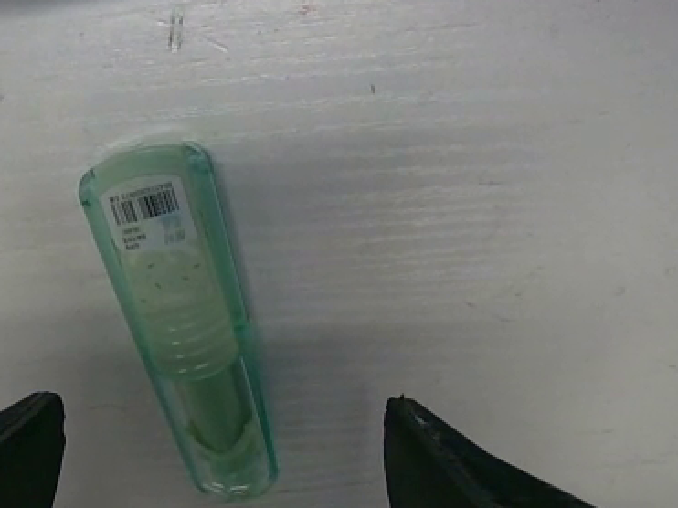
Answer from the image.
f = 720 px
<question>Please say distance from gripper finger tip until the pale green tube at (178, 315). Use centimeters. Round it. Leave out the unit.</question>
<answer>2</answer>
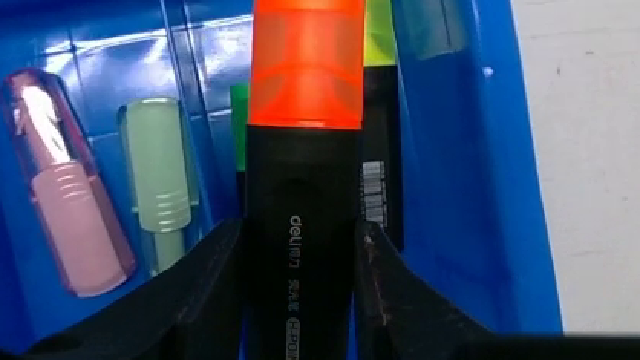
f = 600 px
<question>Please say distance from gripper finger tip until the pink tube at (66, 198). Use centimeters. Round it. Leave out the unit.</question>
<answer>11</answer>
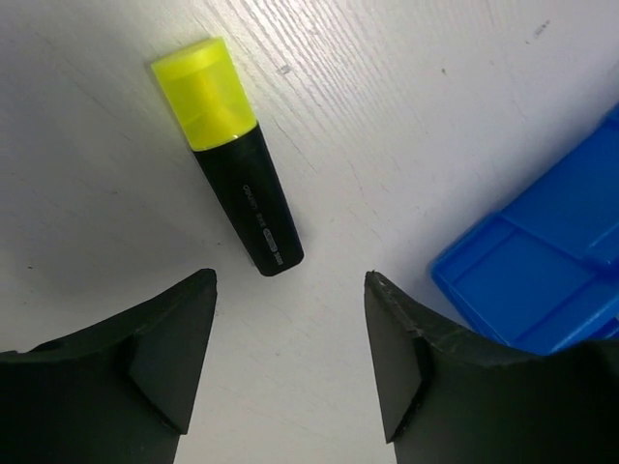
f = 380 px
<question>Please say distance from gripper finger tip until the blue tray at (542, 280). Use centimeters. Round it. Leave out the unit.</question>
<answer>13</answer>
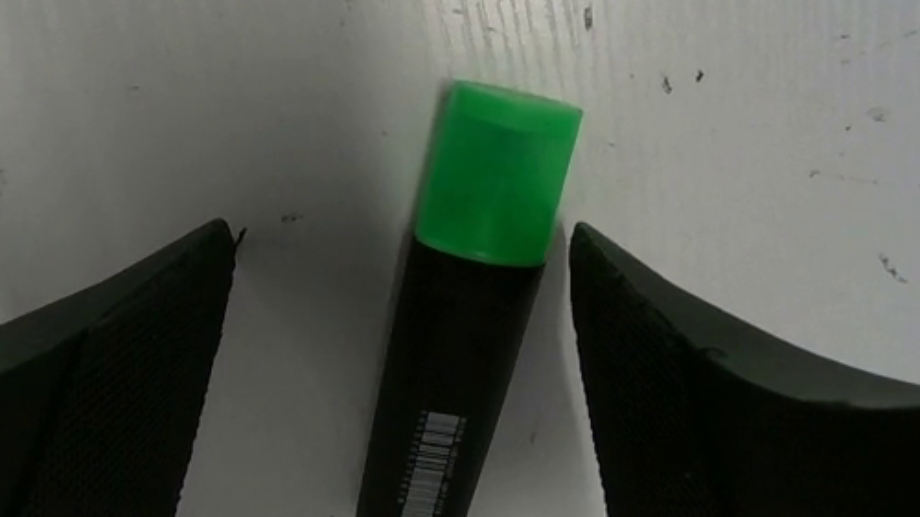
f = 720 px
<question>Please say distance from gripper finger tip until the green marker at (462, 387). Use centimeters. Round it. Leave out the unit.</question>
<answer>3</answer>
